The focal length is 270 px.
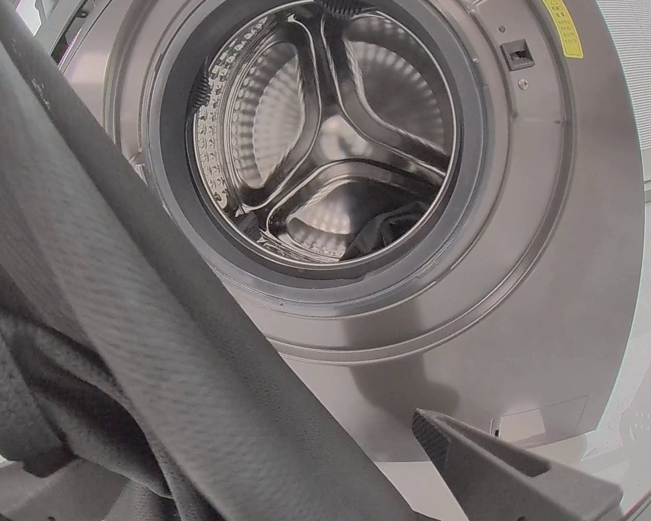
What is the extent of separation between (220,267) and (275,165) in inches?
12.46

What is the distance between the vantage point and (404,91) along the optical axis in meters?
0.433

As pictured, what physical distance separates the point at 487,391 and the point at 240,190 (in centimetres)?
56.9

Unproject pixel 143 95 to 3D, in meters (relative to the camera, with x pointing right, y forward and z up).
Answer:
(-0.188, 0.226, 0.183)

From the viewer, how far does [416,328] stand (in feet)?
0.857

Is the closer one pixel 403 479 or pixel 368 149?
pixel 403 479

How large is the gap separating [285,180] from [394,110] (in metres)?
0.242

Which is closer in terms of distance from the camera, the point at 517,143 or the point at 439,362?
the point at 517,143

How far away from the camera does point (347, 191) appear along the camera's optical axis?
518mm

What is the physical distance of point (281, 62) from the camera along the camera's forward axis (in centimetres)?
45.2

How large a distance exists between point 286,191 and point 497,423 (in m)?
0.526

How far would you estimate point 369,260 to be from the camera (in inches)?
12.26

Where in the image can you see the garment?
(92, 273)

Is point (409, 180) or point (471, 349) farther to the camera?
point (409, 180)

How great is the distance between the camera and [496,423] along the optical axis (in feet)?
0.923

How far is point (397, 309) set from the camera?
0.848 ft

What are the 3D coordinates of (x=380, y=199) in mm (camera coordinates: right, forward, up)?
(104, 511, 115)

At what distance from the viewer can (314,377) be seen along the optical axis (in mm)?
315
